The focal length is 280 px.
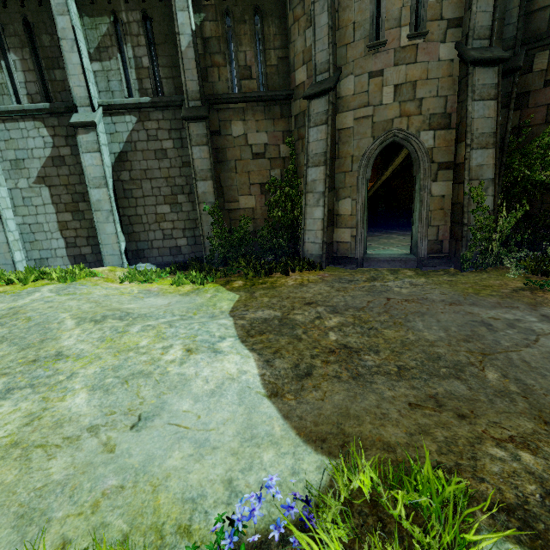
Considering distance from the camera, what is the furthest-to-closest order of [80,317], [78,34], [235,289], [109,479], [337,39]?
[78,34], [337,39], [235,289], [80,317], [109,479]

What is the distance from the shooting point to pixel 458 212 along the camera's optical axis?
784 centimetres

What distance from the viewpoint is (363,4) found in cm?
752

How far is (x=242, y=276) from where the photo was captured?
8258mm

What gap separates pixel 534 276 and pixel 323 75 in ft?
26.1

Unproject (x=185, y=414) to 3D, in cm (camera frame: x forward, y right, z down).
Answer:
(295, -96, 150)

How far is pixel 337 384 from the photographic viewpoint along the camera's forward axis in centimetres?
337

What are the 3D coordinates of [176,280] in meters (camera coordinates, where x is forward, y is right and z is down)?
(8.12, -2.90, 0.16)

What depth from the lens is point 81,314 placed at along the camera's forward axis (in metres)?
5.41

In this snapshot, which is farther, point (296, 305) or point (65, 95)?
point (65, 95)

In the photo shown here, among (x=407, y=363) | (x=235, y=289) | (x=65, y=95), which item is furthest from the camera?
(x=65, y=95)

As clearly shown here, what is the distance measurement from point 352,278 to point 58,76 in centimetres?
1169

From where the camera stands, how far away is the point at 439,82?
751 cm

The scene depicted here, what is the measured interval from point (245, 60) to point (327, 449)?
11.5 meters

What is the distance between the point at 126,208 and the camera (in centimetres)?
1013

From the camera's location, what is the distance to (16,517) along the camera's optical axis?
1935mm

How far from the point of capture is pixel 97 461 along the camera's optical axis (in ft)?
7.79

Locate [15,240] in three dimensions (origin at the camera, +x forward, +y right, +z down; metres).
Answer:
(9.91, -9.33, -1.25)

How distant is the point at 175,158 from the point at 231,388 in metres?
9.20

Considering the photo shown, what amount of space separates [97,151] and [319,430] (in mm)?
10730

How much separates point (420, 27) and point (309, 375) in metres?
9.29

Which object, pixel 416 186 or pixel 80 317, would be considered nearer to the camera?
pixel 80 317

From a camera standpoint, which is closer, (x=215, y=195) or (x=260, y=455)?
(x=260, y=455)
